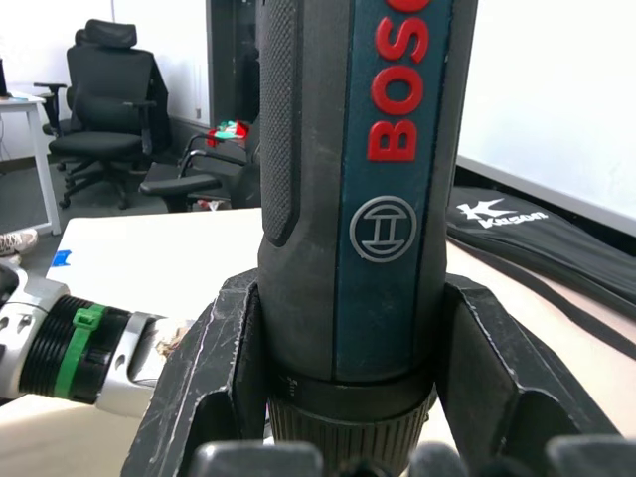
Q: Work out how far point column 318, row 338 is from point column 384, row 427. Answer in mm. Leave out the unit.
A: 24
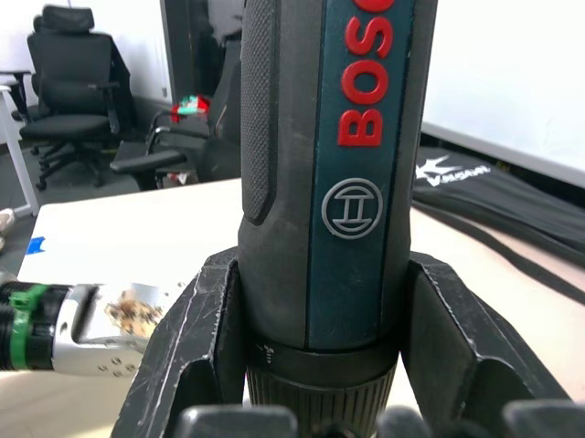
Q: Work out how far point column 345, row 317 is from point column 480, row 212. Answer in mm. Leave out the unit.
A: 533
